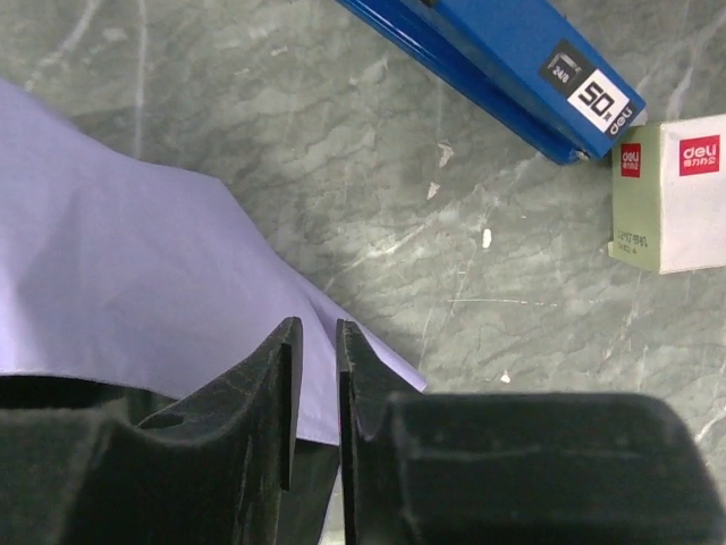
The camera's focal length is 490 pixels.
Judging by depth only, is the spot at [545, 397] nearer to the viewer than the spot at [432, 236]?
yes

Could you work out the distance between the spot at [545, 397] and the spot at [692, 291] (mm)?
approximately 231 mm

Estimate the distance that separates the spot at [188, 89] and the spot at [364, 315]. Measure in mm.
approximately 122 mm

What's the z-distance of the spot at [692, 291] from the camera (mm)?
approximately 224 mm

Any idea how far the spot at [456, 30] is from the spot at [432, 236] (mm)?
approximately 86 mm

